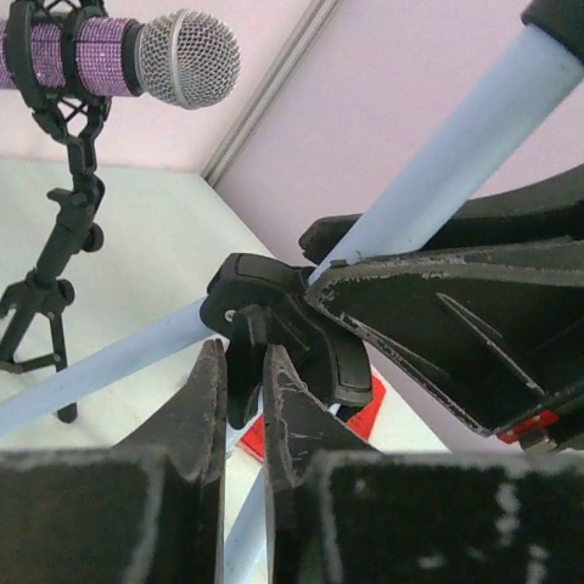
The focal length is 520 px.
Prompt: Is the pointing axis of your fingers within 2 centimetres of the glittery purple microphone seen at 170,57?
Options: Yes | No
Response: No

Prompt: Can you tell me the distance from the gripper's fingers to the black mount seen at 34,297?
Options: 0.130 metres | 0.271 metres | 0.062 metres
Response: 0.271 metres

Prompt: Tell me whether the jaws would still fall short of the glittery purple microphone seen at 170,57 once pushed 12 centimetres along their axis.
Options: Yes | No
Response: Yes

